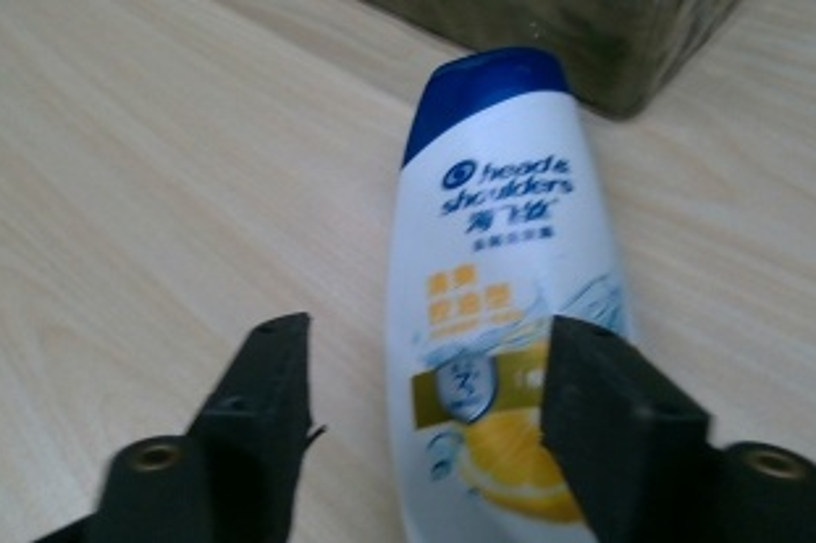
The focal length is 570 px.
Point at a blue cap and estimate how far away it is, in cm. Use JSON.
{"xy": [481, 80], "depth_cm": 16.0}
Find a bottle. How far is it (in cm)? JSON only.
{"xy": [505, 255], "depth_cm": 13.3}
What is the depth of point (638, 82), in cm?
17.8
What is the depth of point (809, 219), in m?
0.164
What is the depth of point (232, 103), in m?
0.224
